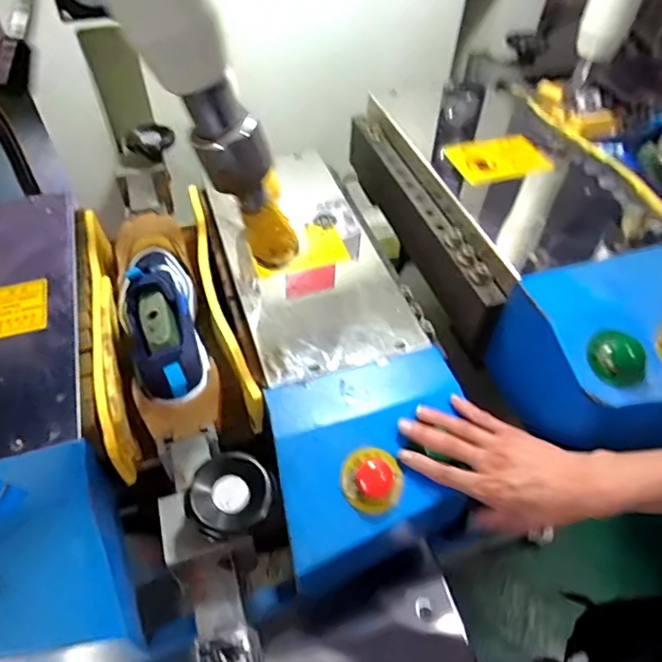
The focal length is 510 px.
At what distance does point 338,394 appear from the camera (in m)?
0.528

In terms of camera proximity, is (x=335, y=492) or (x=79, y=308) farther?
(x=79, y=308)

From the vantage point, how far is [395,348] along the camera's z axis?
0.568 meters

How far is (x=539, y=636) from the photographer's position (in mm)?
1216

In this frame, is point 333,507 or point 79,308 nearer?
point 333,507

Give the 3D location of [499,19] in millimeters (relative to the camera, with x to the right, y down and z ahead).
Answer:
(318, -589, 974)

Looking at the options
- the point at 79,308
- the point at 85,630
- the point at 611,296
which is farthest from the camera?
the point at 79,308

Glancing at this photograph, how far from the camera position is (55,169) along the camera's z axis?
3.032 ft

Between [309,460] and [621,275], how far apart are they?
364mm

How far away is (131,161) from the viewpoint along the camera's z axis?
79.1cm

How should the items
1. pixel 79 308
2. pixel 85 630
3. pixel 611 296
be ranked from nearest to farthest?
1. pixel 85 630
2. pixel 611 296
3. pixel 79 308

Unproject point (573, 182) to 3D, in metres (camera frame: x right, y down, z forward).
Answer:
(0.305, -0.186, 0.648)

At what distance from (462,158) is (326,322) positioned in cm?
28.3

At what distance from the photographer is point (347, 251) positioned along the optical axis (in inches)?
25.67

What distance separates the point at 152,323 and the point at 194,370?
3.04 inches

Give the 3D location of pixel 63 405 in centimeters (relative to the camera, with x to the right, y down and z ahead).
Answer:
(-26.7, 7.4, 51.1)

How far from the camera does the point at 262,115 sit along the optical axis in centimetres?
114.9

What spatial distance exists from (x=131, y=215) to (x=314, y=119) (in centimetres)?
62.0

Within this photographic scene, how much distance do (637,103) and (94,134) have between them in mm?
869

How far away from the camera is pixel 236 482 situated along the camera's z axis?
44.3 centimetres

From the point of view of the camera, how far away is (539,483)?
45.1 cm

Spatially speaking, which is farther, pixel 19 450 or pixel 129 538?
pixel 129 538

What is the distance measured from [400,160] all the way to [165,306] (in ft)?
1.256
